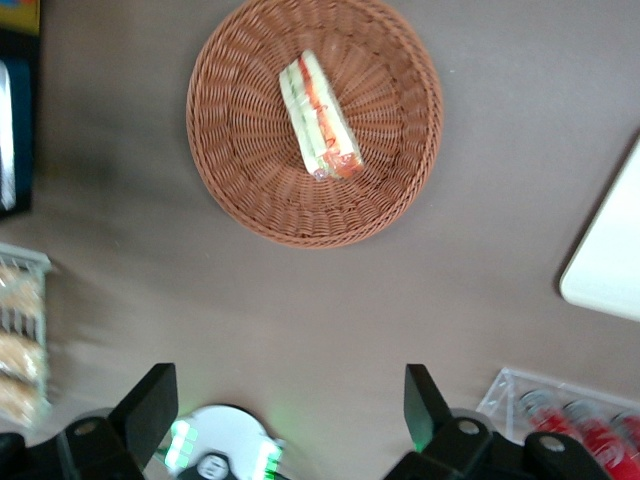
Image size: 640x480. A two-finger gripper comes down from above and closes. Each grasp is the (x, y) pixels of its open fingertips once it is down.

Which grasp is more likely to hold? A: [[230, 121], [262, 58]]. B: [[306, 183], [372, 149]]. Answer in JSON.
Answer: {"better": "B", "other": "misses"}

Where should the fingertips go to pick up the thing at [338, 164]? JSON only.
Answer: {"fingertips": [[296, 155], [355, 129]]}

